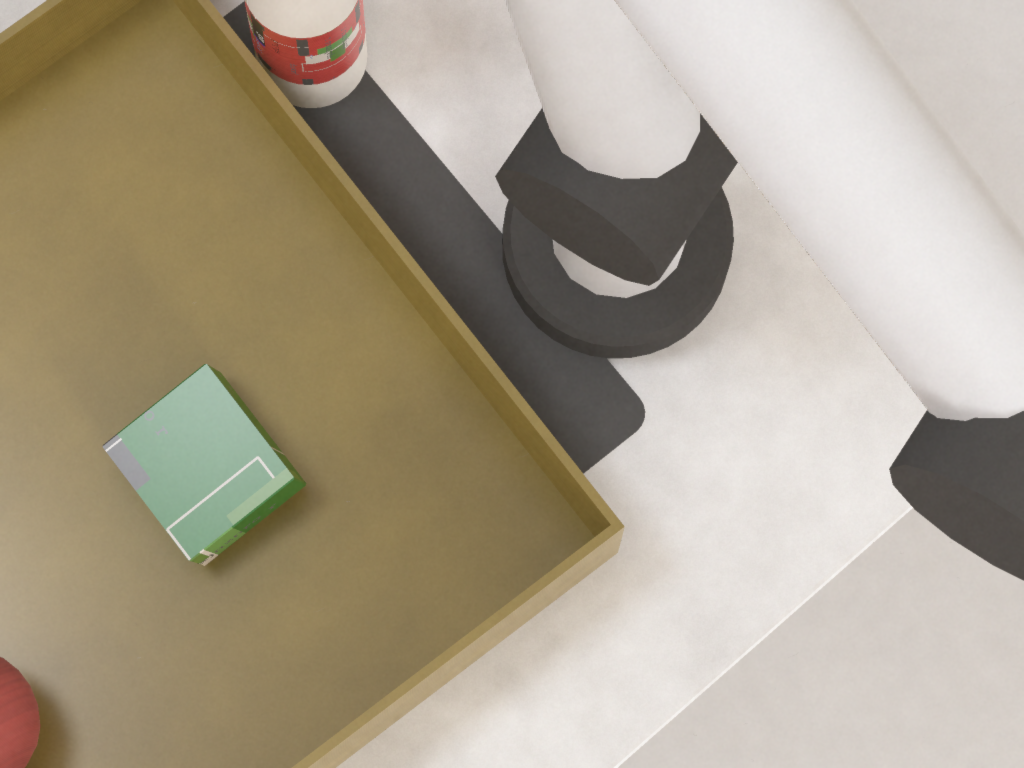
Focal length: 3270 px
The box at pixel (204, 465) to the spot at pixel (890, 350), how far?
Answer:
0.51 m
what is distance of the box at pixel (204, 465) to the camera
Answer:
1.67 m
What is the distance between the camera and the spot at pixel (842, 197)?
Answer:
1.22 m
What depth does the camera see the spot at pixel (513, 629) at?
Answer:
1.69 m
